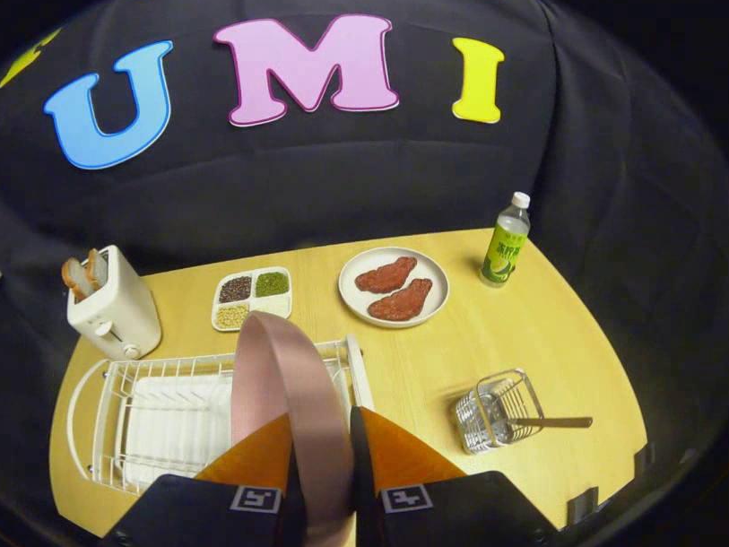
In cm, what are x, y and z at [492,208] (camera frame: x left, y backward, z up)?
(-39.8, -83.1, 23.4)

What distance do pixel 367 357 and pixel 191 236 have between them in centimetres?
49.8

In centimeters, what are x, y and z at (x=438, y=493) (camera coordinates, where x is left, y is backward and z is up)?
(-2.4, -5.9, -7.1)

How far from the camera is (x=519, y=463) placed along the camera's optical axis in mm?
271

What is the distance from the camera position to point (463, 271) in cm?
57.0

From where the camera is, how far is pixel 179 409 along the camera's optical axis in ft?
1.055

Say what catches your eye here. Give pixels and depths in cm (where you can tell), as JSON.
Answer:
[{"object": "green drink bottle", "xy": [506, 240], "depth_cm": 46.6}, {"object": "pink plate", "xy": [290, 399]}, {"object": "wire basket", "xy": [499, 409]}, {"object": "white dish rack", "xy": [156, 414], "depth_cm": 30.8}, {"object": "white toaster", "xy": [116, 309], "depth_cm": 31.9}, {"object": "small tray", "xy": [252, 299], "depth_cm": 49.3}]

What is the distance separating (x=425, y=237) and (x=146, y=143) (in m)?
0.645

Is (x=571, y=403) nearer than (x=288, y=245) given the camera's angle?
Yes

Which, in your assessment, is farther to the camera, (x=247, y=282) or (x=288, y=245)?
(x=288, y=245)

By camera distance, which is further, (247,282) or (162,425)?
(247,282)

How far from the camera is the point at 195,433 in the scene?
296mm

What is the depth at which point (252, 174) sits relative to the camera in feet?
1.789

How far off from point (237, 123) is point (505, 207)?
79.1cm

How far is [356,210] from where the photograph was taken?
692 millimetres

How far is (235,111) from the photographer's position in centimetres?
44.0

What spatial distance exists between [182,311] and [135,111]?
0.481 meters

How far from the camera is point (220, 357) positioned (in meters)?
0.333
